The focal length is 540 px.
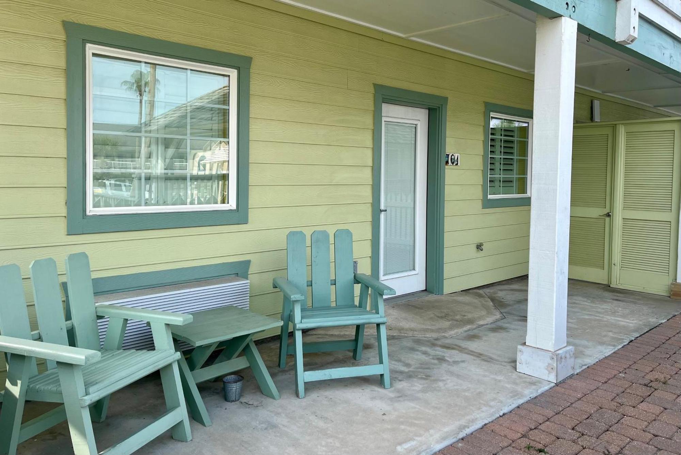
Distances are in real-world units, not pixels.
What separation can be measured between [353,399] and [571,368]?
142cm

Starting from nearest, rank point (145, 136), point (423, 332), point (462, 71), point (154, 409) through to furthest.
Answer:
point (154, 409)
point (145, 136)
point (423, 332)
point (462, 71)

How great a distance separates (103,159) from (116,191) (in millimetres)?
199

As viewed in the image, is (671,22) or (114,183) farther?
(671,22)

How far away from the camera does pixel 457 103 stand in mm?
5500

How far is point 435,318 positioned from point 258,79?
7.87 feet

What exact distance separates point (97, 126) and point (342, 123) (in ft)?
6.27

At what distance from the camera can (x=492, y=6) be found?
3938 mm

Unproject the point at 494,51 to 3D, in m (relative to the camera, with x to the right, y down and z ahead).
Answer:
(1.52, -1.73, 5.37)

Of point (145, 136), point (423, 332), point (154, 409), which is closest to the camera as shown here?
point (154, 409)

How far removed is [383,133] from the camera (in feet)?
16.3

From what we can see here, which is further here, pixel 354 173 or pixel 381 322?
pixel 354 173

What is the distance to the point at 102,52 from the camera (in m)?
3.12

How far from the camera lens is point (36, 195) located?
2920 millimetres

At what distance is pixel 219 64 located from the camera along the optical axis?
3604 millimetres

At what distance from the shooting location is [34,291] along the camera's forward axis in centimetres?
239

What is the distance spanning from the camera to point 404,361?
3586 millimetres

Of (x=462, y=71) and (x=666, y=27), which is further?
(x=462, y=71)

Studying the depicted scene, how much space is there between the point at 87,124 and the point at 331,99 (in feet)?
6.20

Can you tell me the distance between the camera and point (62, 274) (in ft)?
9.99

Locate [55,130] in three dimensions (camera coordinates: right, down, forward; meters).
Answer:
(-1.55, -0.53, 2.96)

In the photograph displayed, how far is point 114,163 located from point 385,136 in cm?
254

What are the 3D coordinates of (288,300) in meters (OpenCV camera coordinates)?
(-0.32, 0.45, 3.35)
